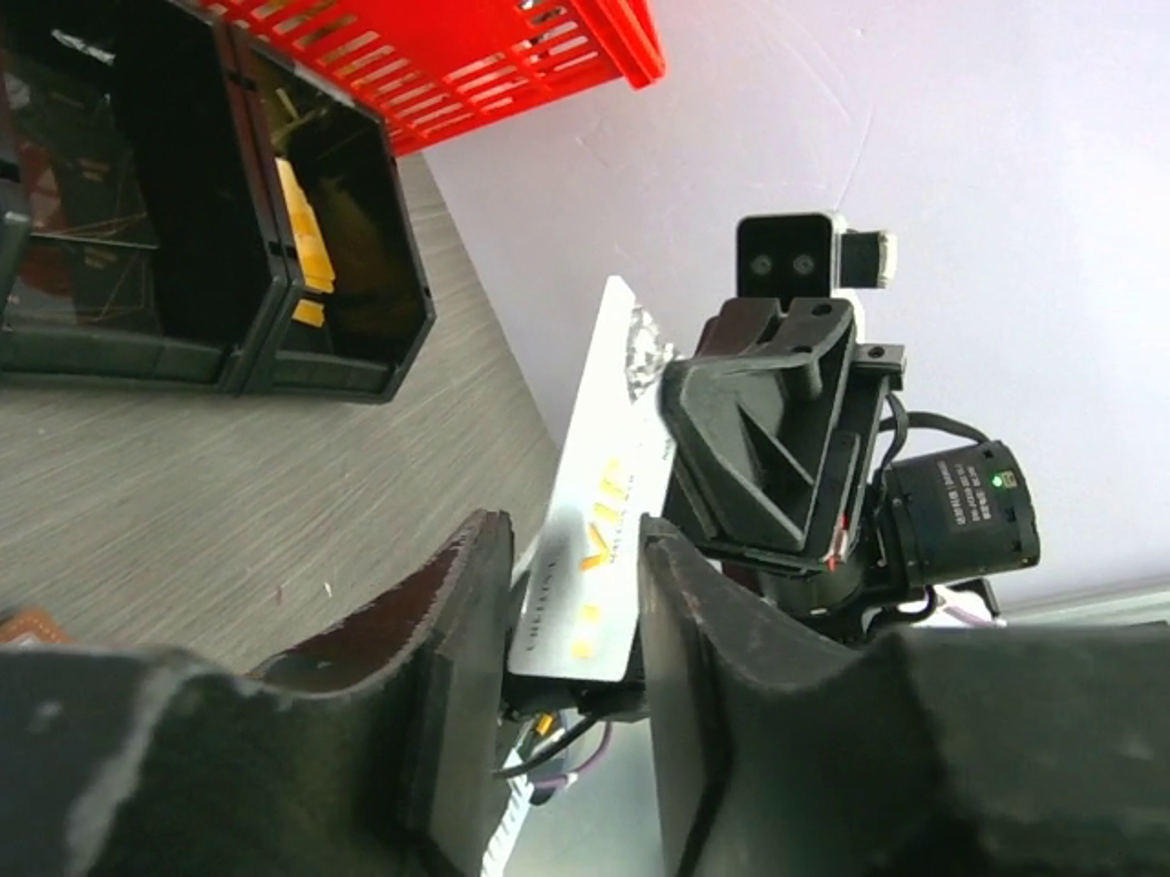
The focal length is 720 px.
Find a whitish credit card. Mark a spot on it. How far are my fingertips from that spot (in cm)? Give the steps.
Where the fingertips would meet: at (570, 530), depth ≈ 14.9 cm
Whitish credit card: at (578, 622), depth ≈ 16.8 cm
Ahead = object depth − fingertip depth = 16.8 − 14.9 = 1.9 cm
Right of the fingertips ≈ 0.1 cm
Down from the fingertips ≈ 2.4 cm
Total distance = √(ahead² + right² + down²) = √(1.9² + 0.1² + 2.4²) = 3.1 cm
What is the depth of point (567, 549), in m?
0.161
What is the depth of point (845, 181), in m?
0.624
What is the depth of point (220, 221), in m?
0.325
